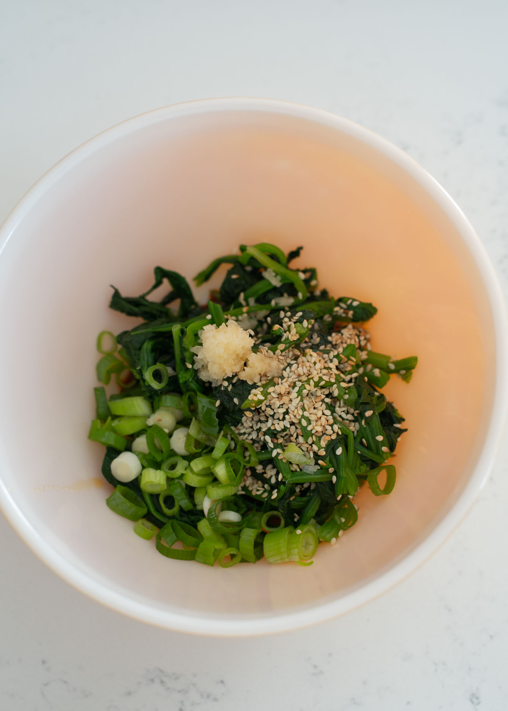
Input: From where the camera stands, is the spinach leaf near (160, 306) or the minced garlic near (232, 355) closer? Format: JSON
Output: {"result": "minced garlic"}
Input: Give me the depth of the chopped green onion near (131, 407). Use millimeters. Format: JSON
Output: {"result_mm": 262}
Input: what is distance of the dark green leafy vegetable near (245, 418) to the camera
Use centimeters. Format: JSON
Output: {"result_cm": 25}
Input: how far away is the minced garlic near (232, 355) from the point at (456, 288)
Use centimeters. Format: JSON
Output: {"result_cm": 8}
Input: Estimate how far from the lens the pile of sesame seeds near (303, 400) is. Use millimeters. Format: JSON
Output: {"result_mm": 245}
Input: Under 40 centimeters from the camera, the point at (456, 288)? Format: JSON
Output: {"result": true}
